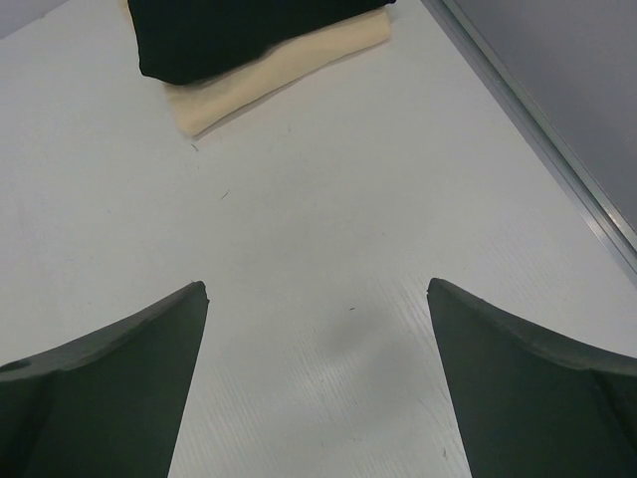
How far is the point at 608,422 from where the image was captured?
0.058 metres

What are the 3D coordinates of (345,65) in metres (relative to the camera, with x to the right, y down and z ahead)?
(0.028, -0.190, 0.410)

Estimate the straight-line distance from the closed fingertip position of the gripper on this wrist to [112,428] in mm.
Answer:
83

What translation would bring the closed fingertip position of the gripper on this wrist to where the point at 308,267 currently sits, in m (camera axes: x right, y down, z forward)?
(-0.010, 0.004, 0.220)

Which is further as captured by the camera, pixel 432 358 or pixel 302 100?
pixel 302 100

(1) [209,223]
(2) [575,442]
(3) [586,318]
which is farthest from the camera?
(1) [209,223]

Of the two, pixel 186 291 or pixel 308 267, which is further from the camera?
pixel 308 267

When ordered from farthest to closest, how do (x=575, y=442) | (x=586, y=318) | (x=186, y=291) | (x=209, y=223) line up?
(x=209, y=223) > (x=586, y=318) > (x=186, y=291) > (x=575, y=442)

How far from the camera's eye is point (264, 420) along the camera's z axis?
345 millimetres

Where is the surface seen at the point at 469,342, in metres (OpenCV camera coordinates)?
(0.043, 0.028, 0.111)

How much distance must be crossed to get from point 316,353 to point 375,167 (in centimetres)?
18.5

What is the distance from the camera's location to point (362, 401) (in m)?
0.336

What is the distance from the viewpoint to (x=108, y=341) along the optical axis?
0.294 ft

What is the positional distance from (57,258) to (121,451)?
0.410 meters

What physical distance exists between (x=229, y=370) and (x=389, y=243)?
190mm

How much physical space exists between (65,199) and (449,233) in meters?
0.414

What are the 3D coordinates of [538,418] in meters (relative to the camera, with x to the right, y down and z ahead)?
(0.043, 0.034, 0.076)

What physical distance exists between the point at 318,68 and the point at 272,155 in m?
0.109

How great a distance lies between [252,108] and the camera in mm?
417

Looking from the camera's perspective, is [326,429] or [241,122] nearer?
[326,429]

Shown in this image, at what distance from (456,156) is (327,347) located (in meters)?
0.216

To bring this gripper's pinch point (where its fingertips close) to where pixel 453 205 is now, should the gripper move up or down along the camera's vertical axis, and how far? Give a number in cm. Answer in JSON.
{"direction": "up", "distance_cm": 5.4}

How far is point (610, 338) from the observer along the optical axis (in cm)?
31.7

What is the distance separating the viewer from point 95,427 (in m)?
0.076

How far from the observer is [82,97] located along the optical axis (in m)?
0.461

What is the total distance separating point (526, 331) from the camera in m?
0.093

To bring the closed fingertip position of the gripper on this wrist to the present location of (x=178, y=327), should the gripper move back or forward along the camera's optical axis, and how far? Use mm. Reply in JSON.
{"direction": "back", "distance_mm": 29}
